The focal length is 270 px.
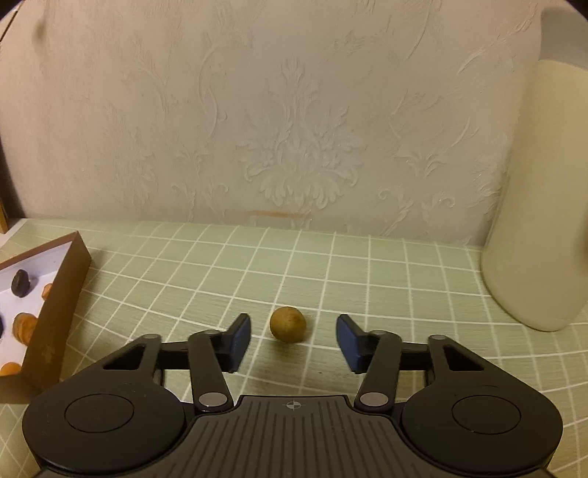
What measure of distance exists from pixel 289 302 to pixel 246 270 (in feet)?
0.195

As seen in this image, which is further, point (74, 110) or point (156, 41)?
point (74, 110)

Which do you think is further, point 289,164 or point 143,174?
point 143,174

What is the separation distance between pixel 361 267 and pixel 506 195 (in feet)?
0.507

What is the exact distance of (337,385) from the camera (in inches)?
6.42

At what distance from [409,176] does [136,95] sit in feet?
1.120

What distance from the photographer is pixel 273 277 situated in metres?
0.250

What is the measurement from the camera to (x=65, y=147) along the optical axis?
1.103 feet

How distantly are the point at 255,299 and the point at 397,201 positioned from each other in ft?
0.599

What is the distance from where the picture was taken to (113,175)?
34.9 centimetres

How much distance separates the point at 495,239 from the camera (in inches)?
7.78

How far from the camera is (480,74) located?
17.2cm

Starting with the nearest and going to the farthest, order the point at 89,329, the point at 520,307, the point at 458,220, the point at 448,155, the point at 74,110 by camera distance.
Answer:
the point at 520,307 < the point at 89,329 < the point at 448,155 < the point at 458,220 < the point at 74,110

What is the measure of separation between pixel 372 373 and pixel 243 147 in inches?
10.82

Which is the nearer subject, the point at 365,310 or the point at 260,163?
the point at 365,310

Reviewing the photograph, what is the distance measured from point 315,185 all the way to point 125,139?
27.0 centimetres

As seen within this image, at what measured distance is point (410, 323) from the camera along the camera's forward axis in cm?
19.6

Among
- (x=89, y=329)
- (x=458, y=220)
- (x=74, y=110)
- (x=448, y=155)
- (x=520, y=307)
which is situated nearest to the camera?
(x=520, y=307)

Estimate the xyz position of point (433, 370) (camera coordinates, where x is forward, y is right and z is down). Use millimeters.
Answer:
(67, 42, 34)

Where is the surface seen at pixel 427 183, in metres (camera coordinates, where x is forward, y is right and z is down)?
(0.258, 0.146, -0.074)

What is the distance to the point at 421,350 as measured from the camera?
0.082 meters

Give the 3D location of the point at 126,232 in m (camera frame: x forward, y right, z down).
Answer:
(0.338, -0.226, -0.029)

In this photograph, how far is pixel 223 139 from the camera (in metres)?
0.286
